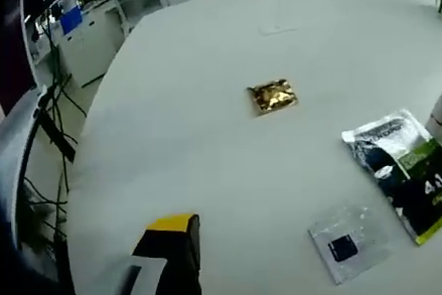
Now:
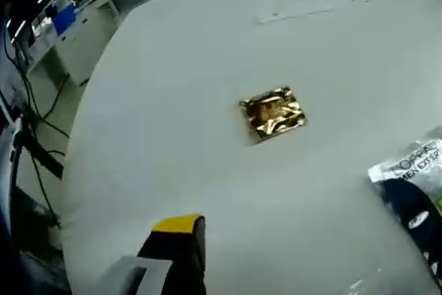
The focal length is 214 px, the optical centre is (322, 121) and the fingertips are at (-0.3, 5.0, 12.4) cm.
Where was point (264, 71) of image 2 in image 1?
[265, 68]
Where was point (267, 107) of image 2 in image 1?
[268, 91]
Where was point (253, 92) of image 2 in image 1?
[257, 82]
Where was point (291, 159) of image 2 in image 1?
[284, 126]
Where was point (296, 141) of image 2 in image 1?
[289, 115]
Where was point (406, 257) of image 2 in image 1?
[372, 198]
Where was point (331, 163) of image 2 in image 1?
[315, 130]
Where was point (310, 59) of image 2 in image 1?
[303, 61]
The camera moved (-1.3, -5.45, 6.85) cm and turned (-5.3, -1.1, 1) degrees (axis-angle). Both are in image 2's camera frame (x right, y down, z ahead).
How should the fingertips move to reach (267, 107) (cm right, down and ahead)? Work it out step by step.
Match in image 1: (268, 91)
Lens distortion: small
Corrected for the turn = (268, 91) rotated by (5.3, 1.1, -1) degrees = (271, 72)
Shift in y = 72 - 107 = -35 px
Pixels from centre = 72 - 121 = -49 px
Depth = (focal length * move down - pixels from centre * move ahead) / shift = (214 * (-5.45) - (-49) * 6.85) / (-35) = (-1166.3 - (-335.65)) / (-35) = -830.65 / (-35) = 23.7 cm
Right of the camera: about -6.3 cm
Down from the camera: about -1.6 cm
From the fingertips = (right, down, depth) - fingertips = (-6.3, -1.6, 23.7) - (-0.3, 5.0, 12.4) = (-6.0, -6.6, 11.3) cm
Is that point where the fingertips would close? no
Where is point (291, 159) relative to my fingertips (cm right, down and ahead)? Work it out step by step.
Match in image 1: (284, 126)
Lens distortion: small
Corrected for the turn = (284, 126) rotated by (5.3, 1.1, -1) degrees = (288, 107)
Shift in y = 107 - 159 = -52 px
Pixels from centre = 107 - 121 = -14 px
Depth = (focal length * move down - pixels from centre * move ahead) / shift = (214 * (-5.45) - (-14) * 6.85) / (-52) = (-1166.3 - (-95.9)) / (-52) = -1070.4 / (-52) = 20.6 cm
Right of the camera = (x - centre x) * depth / focal length = (291 - 322) * 20.6 / 214 = -3.0 cm
Down from the camera = (y - centre y) * depth / focal length = (159 - 121) * 20.6 / 214 = 3.7 cm
From the fingertips = (right, down, depth) - fingertips = (-3.0, 3.7, 20.6) - (-0.3, 5.0, 12.4) = (-2.7, -1.3, 8.2) cm
Is that point where the fingertips would close? no
